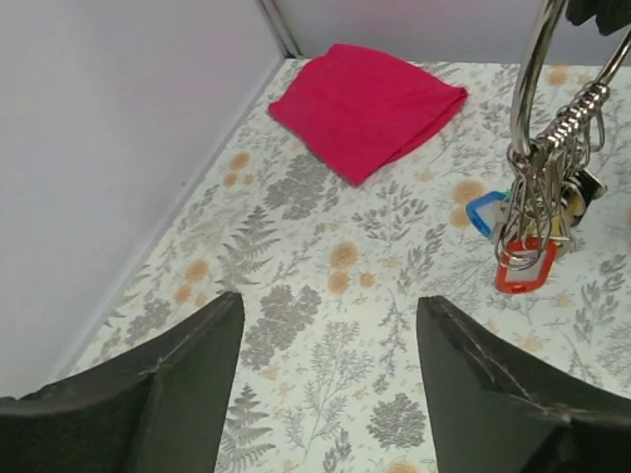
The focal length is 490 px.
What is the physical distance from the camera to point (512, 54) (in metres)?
0.77

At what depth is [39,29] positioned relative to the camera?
0.64 m

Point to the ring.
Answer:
(542, 48)

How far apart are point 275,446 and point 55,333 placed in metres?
0.41

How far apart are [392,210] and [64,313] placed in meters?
0.51

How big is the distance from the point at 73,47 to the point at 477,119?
1.864 ft

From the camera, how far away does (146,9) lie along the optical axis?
2.462 feet

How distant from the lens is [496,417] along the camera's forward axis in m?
0.07

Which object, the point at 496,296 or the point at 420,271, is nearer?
the point at 496,296

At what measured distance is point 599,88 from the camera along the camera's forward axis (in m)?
0.16

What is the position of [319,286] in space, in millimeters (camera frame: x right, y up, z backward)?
(6, -66, -641)

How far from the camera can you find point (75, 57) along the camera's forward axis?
684 mm

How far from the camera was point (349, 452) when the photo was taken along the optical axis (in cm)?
50.9

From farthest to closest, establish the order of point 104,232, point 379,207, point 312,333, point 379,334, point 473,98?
1. point 104,232
2. point 473,98
3. point 379,207
4. point 312,333
5. point 379,334

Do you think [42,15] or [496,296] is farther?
[42,15]

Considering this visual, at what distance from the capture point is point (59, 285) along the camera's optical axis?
734 millimetres

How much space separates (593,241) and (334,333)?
315 mm

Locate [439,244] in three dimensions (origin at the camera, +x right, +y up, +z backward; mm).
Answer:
(155, -10, -603)
